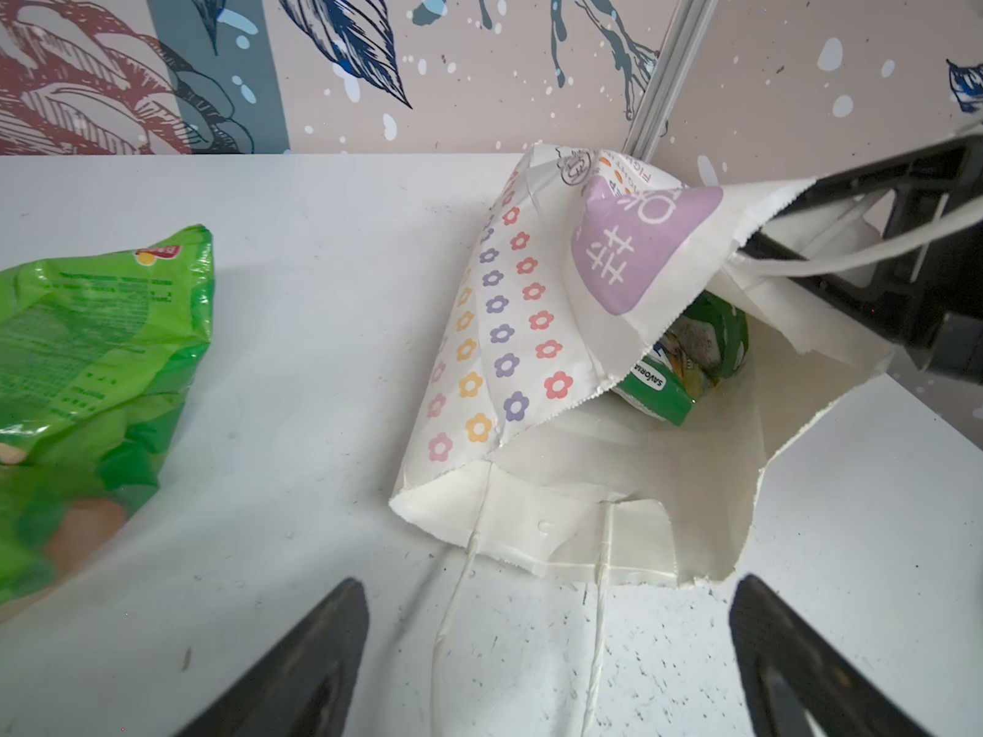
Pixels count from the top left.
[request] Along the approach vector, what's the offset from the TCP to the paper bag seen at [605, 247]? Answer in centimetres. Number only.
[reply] 13.0
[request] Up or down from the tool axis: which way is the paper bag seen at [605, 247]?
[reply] up
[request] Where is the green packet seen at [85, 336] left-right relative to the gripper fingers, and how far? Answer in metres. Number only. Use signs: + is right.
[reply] -0.216
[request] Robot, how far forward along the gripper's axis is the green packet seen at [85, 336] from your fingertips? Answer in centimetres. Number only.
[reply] 11.5
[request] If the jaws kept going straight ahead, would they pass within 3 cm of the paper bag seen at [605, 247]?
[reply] no
